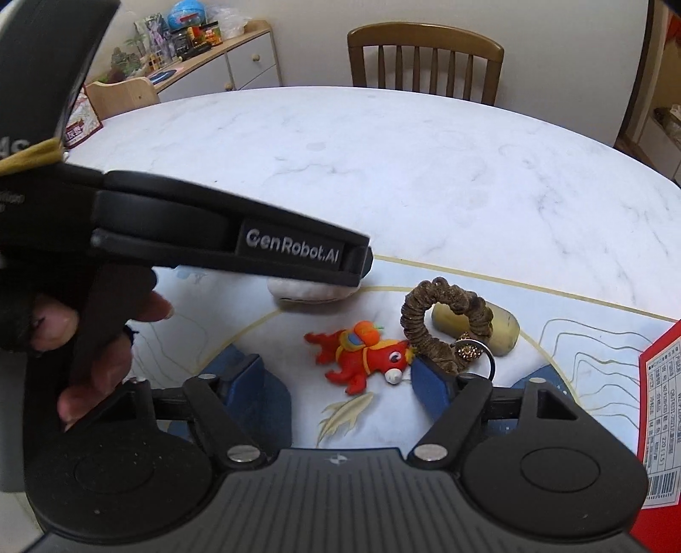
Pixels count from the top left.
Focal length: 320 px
Operator: Any idea how far the spot at pixel <220, 290> is from the spot at pixel <233, 140>? (Unit: cm) Answer in JSON.
Robot: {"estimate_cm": 22.0}
Operator: Is the spot at pixel <395, 148> in excess of 60 cm from the lens? Answer in JSON.
Robot: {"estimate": false}
Operator: Could you check which is nearer to the camera, the spot at pixel <233, 140> or the spot at pixel <221, 330>? Answer in JSON.
Robot: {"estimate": "spot at pixel <221, 330>"}
